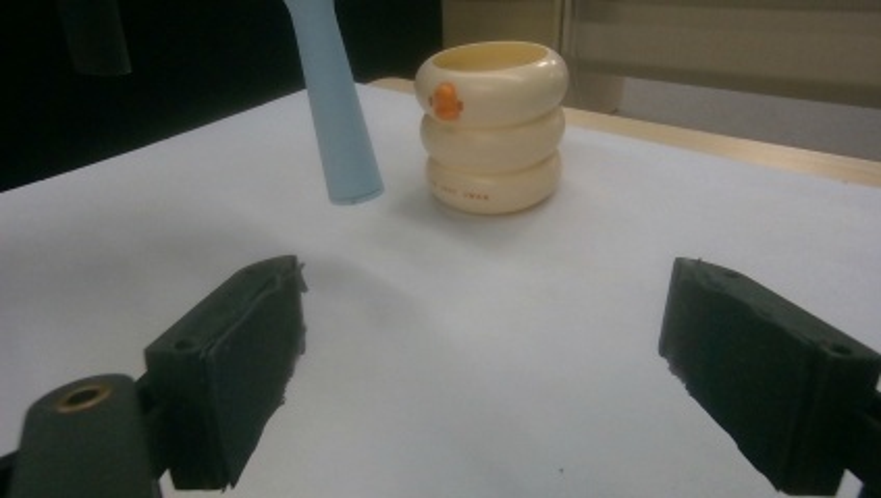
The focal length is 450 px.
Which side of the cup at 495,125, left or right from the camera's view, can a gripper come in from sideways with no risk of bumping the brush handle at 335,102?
right
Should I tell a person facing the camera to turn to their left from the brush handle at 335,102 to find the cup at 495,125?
yes
